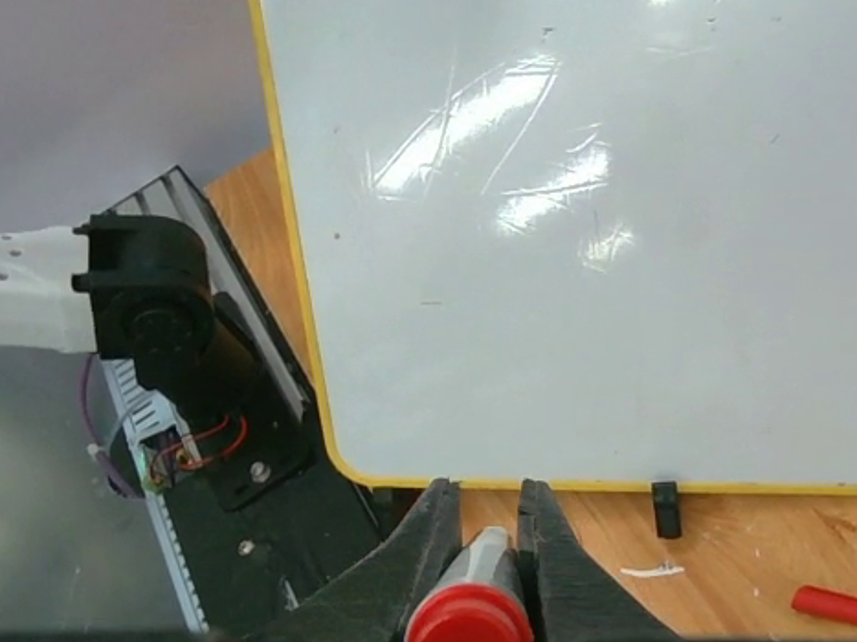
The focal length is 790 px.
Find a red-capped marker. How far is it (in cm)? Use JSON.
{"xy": [470, 630], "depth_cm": 6.9}
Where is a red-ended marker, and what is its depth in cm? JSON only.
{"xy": [821, 602], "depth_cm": 38.5}
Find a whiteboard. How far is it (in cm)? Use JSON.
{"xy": [665, 171], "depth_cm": 38.2}
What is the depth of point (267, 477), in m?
0.519
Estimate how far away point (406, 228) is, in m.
0.400
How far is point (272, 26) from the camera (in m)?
0.368
